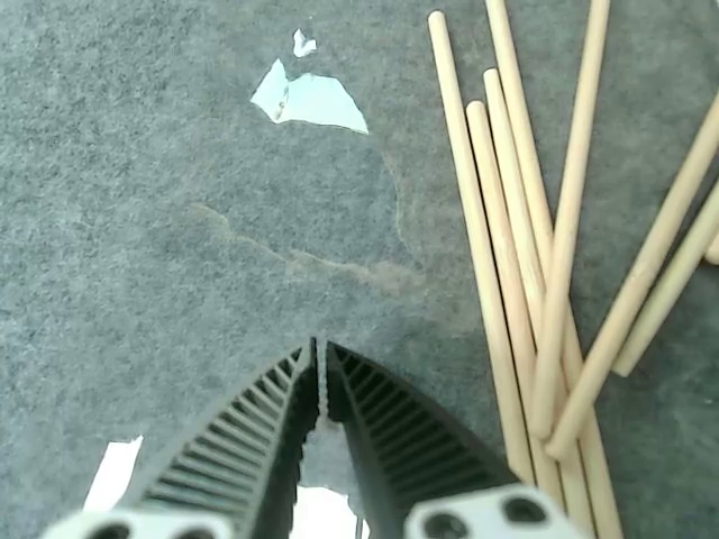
### Give me the range from the camera to the spot at pixel (278,118). I need it in centimeters.
17.8 centimetres

### How far is the spot at pixel (83,82) from me, looking through this camera in centimeters?
20.1 centimetres

### The spot at pixel (647,352) is how far from the spot at pixel (390,466) in centimeters?
8.9 centimetres

### From this vantage point, how far off is the spot at pixel (627,453) in centimeters?
13.2 centimetres

### I want to know how far the spot at pixel (278,118) is from the spot at pixel (561,44). I need it in centimeters.
9.6 centimetres

### In this picture, how far from the camera is the spot at pixel (390,466) in centimeters?
8.6 centimetres

